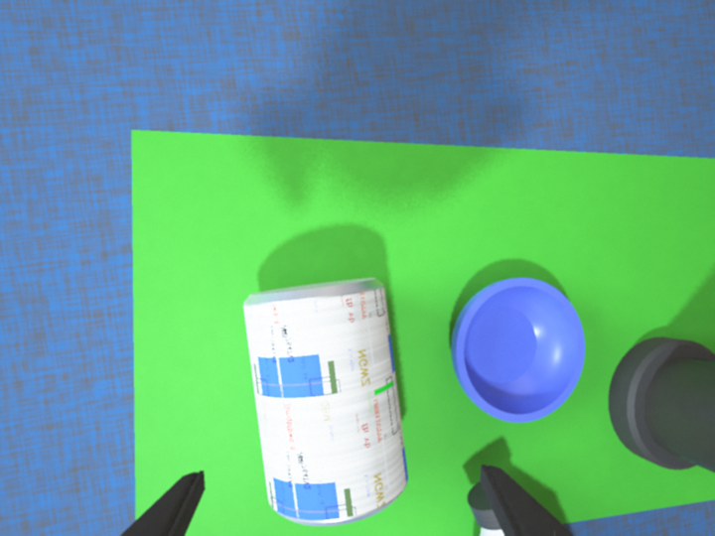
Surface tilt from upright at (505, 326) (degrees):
90
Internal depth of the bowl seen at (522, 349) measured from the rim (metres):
0.023
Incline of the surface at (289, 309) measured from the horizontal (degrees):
28
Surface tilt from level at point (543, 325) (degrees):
38
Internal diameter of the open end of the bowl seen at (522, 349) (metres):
0.079
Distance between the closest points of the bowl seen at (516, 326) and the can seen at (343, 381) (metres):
0.044
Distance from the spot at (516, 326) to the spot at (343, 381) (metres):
0.152
